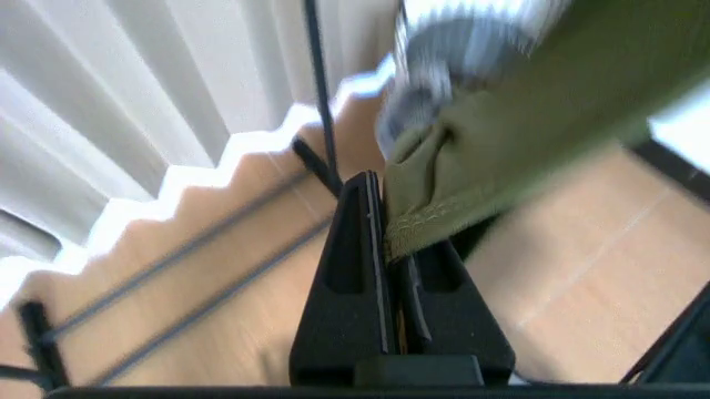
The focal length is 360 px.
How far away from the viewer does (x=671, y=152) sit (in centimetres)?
92.2

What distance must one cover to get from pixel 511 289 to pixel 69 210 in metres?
1.02

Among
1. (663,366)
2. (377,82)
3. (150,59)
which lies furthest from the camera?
(377,82)

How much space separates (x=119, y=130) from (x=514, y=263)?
0.93 m

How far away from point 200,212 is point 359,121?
0.52 metres

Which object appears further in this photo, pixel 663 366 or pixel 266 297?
pixel 266 297

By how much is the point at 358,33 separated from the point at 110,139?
0.66m

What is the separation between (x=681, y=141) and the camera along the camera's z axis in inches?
35.71

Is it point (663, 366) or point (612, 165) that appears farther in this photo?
point (612, 165)

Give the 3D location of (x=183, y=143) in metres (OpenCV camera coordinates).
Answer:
(-0.402, -0.132, 0.870)

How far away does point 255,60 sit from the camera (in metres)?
0.83

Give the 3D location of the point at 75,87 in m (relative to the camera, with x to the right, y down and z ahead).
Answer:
(-0.504, -0.204, 0.662)

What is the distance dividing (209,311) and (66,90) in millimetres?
516

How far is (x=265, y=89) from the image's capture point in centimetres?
91.0

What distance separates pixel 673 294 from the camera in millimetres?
788

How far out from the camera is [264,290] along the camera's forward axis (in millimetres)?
831

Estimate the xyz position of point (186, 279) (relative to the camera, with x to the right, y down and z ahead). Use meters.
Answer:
(-0.385, 0.193, 0.850)

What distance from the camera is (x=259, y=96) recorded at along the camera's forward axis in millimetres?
916

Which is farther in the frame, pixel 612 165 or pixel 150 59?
pixel 612 165

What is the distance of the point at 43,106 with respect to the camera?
0.62 metres

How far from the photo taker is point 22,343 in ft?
2.57

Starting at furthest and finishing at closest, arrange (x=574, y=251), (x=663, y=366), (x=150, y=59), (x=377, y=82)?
(x=377, y=82) > (x=574, y=251) > (x=150, y=59) > (x=663, y=366)

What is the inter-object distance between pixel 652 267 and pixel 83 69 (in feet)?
4.12
